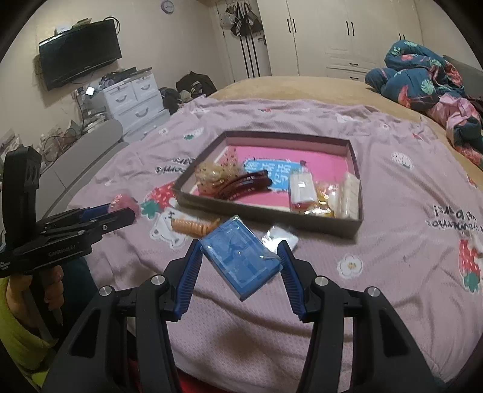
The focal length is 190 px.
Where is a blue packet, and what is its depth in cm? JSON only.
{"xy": [242, 259], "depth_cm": 9.8}
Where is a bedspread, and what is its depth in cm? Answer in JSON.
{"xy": [269, 340], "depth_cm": 14.8}
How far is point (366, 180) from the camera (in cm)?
28.3
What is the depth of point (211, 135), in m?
0.50
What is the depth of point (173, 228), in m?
0.28
